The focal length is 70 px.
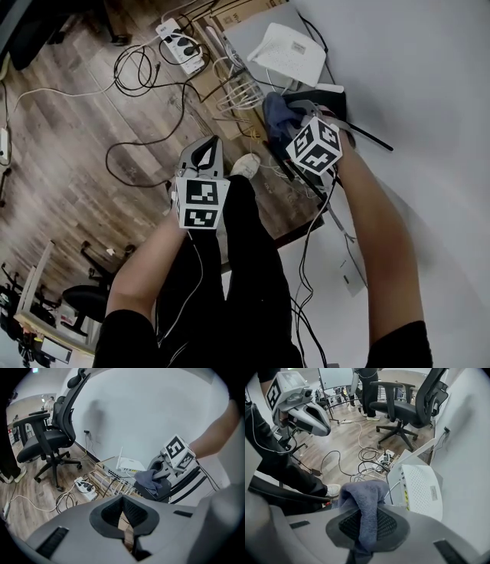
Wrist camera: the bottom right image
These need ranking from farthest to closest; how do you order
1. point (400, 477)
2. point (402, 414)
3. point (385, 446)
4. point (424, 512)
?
point (385, 446) → point (402, 414) → point (400, 477) → point (424, 512)

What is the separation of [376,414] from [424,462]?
5.885 feet

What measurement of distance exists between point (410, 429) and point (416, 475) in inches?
53.05

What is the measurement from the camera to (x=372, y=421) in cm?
122.9

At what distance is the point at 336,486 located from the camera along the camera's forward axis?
52.8cm

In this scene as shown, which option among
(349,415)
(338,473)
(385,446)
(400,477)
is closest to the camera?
(400,477)

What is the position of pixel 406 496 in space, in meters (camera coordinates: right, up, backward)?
(0.096, -0.073, -0.137)

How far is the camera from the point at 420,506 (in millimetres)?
112

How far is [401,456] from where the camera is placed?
0.229 m

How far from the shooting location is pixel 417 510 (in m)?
0.109

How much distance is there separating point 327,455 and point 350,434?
489 mm

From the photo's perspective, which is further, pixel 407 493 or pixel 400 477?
pixel 400 477

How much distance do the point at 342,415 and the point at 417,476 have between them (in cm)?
215.7

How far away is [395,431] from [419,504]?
841mm

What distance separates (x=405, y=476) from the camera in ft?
0.499

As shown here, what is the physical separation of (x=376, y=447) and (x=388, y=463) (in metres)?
0.397

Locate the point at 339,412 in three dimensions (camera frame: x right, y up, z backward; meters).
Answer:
(-0.916, 1.737, -1.751)

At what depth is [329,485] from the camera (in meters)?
0.527

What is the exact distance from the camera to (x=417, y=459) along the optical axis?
0.222 meters

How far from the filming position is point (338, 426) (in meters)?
1.212

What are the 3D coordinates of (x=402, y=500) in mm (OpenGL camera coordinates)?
(92, -91, -148)

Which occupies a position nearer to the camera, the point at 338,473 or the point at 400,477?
the point at 400,477

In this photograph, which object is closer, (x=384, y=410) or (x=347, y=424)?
(x=384, y=410)
